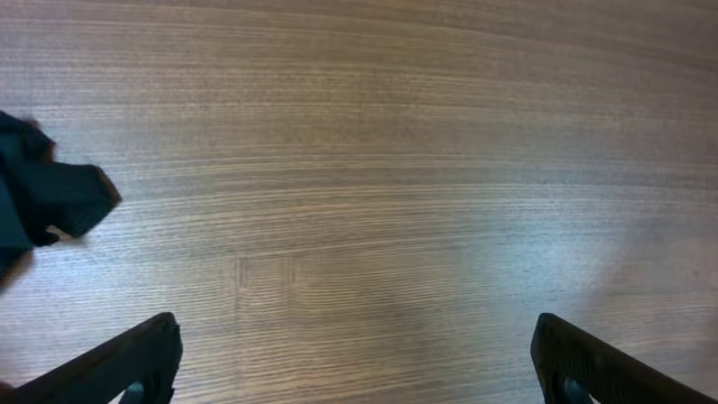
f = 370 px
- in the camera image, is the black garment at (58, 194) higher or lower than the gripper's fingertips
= higher
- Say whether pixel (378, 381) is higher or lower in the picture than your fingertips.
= lower
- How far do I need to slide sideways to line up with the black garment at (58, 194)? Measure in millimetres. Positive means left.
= 182
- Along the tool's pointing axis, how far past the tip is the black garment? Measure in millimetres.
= 127
